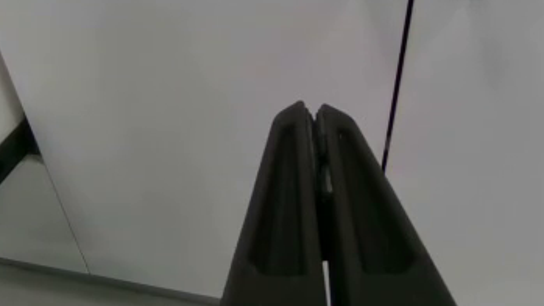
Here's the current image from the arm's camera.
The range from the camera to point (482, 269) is 59.2 centimetres.
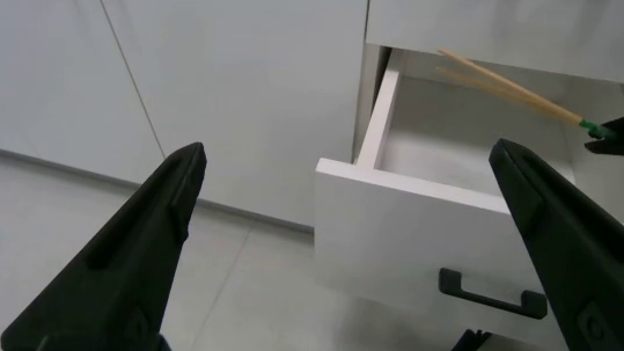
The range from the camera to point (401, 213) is 34.4 centimetres.
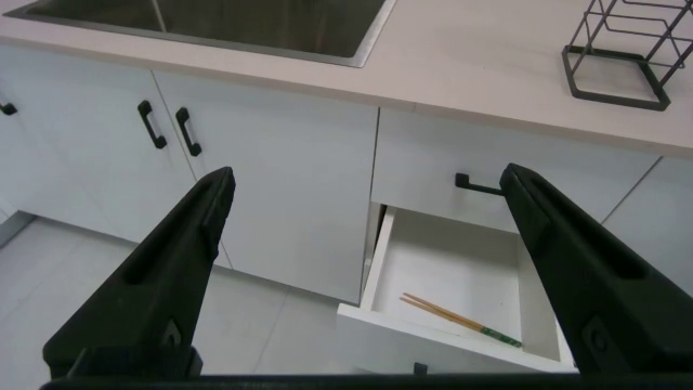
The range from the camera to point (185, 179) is 76.3 centimetres.
